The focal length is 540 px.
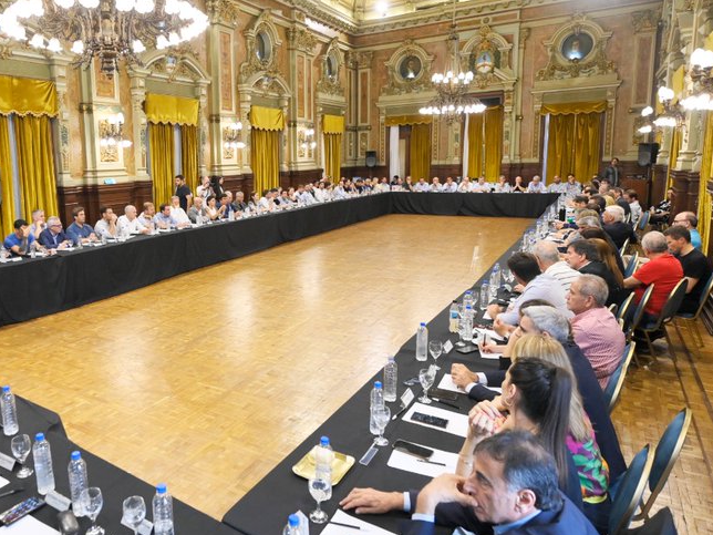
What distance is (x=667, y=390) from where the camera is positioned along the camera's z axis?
5.00m

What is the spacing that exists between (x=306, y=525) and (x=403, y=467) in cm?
59

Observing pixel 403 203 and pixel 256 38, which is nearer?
pixel 256 38

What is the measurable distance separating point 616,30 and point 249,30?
1022 cm

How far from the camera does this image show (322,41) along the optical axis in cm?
1683

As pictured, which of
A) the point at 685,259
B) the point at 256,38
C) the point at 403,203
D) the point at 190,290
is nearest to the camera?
the point at 685,259

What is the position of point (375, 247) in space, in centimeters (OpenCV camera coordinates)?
(25, -41, 1086)

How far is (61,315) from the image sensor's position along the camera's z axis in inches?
233

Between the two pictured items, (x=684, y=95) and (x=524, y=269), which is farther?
(x=684, y=95)

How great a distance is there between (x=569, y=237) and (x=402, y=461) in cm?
546

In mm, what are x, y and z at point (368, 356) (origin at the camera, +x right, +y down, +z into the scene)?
(44, 819, 5244)

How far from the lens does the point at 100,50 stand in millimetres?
4576

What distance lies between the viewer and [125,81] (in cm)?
981

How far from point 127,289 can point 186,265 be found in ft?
4.39

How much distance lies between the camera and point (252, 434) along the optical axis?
3.71 meters

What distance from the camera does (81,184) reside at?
9.10m

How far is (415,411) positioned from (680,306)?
398cm

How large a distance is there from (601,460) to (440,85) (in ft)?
44.6

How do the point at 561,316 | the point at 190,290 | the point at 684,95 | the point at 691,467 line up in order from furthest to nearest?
1. the point at 684,95
2. the point at 190,290
3. the point at 691,467
4. the point at 561,316

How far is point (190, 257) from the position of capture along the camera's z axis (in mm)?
8305

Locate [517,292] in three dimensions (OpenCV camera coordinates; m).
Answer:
(1.19, 0.19, 4.68)

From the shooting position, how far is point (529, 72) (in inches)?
695

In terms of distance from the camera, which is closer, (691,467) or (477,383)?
(477,383)
